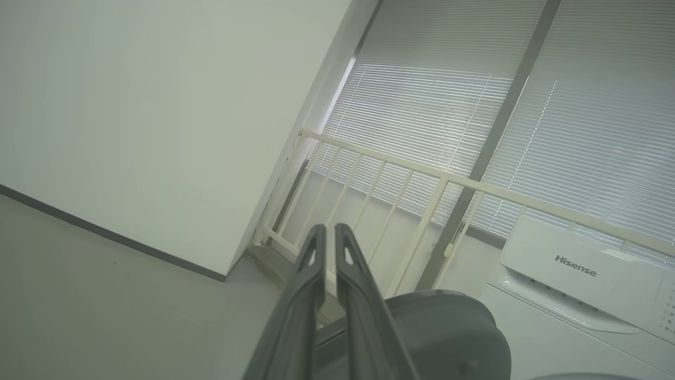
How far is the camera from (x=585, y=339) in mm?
352

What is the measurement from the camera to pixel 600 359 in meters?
0.340

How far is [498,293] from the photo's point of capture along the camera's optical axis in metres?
0.415

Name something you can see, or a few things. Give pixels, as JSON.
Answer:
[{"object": "plain wall", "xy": [158, 105]}, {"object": "pale railing", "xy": [437, 189]}]

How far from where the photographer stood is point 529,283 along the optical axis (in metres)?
0.401

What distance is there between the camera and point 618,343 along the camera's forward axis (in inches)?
13.13

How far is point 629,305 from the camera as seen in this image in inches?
13.37

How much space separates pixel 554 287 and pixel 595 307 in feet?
0.178

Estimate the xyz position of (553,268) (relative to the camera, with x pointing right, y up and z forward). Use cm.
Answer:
(33.1, -10.1, 39.2)

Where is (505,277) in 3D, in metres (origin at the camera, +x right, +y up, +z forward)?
(0.270, -0.122, 0.418)

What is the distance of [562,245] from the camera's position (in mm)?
396

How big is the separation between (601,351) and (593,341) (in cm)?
1.5

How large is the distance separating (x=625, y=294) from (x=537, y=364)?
0.158 metres

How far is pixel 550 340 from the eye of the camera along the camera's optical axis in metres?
0.370
